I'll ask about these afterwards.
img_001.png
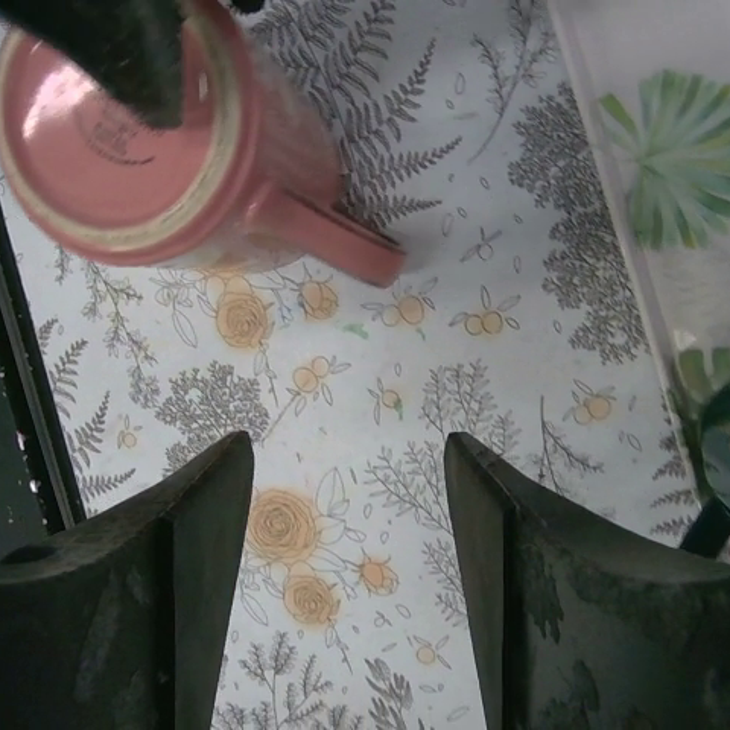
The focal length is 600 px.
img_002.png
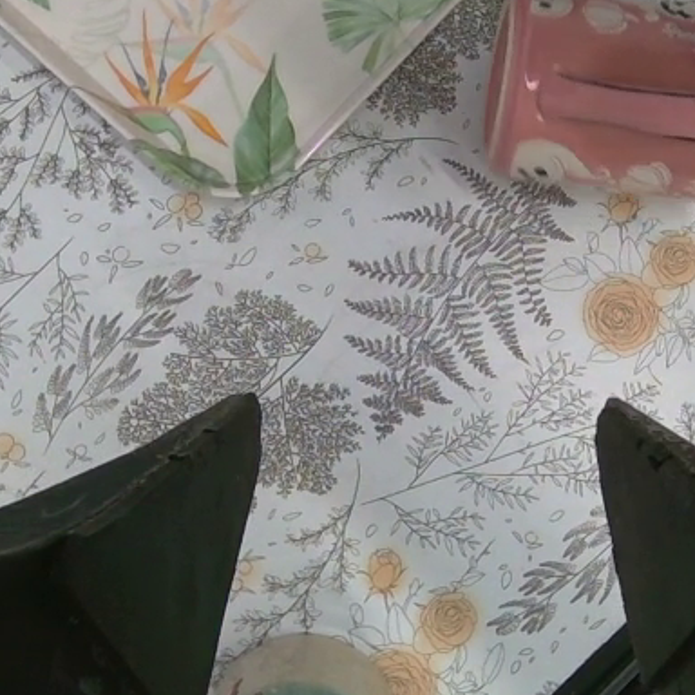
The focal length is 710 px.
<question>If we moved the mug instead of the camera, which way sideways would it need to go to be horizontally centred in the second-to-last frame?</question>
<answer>right</answer>
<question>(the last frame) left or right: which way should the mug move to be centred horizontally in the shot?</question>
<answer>left</answer>
